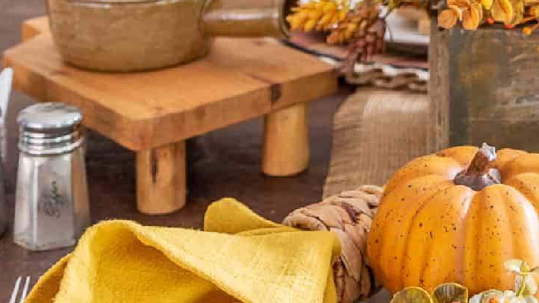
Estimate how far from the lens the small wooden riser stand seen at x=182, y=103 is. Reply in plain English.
The small wooden riser stand seen at x=182, y=103 lies at roughly 1280 mm from the camera.

